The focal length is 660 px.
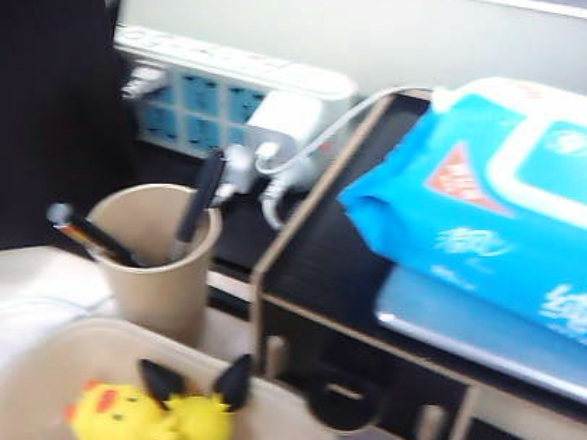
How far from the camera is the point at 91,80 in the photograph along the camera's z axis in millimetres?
342

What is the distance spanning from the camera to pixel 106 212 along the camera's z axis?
383 millimetres

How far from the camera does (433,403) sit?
30.4 cm

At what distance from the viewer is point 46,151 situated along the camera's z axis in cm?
36.8

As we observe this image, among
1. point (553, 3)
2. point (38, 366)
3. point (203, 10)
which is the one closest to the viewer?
point (553, 3)

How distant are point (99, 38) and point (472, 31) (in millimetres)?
243

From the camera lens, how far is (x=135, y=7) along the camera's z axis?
1.776ft

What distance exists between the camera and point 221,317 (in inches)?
17.25

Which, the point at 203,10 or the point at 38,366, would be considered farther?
the point at 203,10

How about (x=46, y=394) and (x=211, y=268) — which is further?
(x=211, y=268)

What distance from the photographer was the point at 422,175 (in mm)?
298

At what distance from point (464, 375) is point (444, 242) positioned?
5.7cm

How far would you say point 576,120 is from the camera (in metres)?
0.325

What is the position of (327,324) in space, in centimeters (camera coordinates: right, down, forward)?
(1.6, 4.8, 30.3)

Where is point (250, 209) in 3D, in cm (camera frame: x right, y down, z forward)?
(-3.4, -0.9, 51.5)

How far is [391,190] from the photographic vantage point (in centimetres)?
29.8

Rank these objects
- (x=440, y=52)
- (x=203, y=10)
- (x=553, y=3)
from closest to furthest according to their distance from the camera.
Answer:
(x=553, y=3)
(x=440, y=52)
(x=203, y=10)

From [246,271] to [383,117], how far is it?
14.5cm

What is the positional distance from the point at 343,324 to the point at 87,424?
0.477ft

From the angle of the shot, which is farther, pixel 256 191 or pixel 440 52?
pixel 256 191

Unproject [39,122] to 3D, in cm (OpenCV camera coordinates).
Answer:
(-13.9, -5.4, 35.3)

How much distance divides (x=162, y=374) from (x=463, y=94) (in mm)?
216

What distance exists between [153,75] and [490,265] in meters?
0.327
